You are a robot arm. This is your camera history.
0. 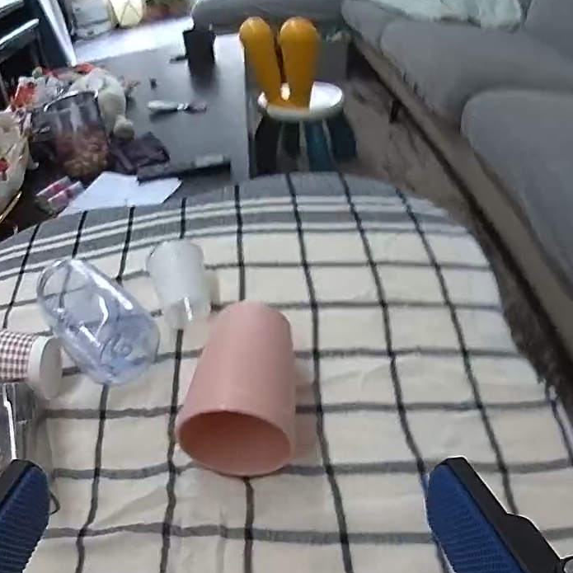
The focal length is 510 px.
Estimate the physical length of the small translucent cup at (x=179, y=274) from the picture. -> Around 77 mm.
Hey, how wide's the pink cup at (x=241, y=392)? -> Around 67 mm.
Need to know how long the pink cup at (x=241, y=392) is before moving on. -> Around 120 mm.
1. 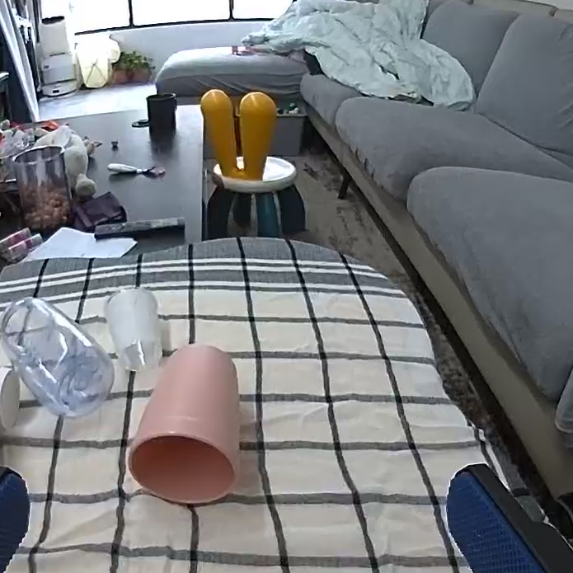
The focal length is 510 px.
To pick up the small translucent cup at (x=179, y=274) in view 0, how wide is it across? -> Around 53 mm.
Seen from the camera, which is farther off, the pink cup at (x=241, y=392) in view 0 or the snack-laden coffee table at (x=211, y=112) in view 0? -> The snack-laden coffee table.
